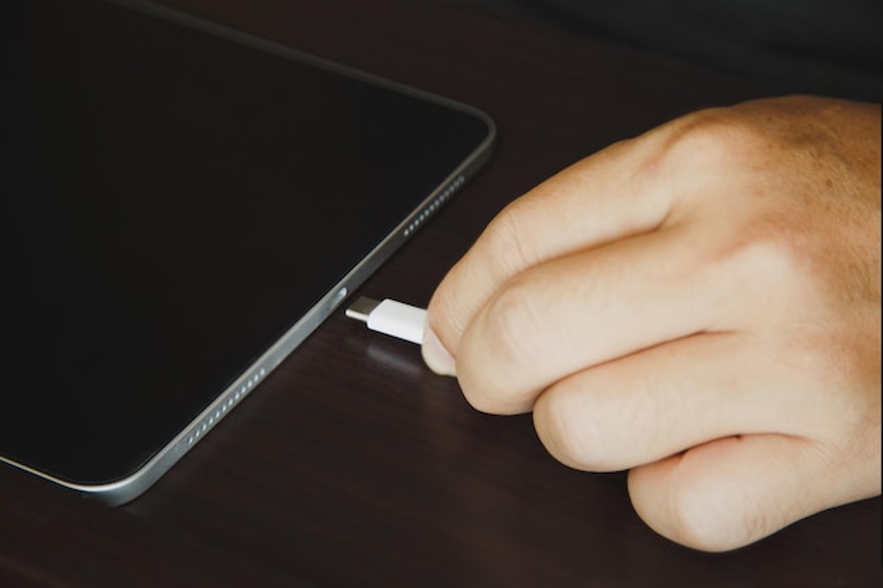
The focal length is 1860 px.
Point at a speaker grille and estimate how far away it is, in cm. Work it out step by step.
Position in the image: (224, 406)
Opposite edges: (188, 442), (265, 370)
Size in pixels = √((265 − 188)² + (442 − 370)²) = 105 px
Physical size ≈ 2.7 cm
Distance from the camera = focal length × physical size ÷ size in pixels = 1860 × 2.7 ÷ 105 = 47.8 cm
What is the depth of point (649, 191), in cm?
46.5
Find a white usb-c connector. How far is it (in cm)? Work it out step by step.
Position in the image: (391, 317)
Opposite edges: (350, 306), (425, 327)
Size in pixels = √((425 − 350)² + (327 − 306)²) = 78 px
Physical size ≈ 2.1 cm
Distance from the camera = focal length × physical size ÷ size in pixels = 1860 × 2.1 ÷ 78 = 50.1 cm
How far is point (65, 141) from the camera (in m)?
0.573
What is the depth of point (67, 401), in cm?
47.2
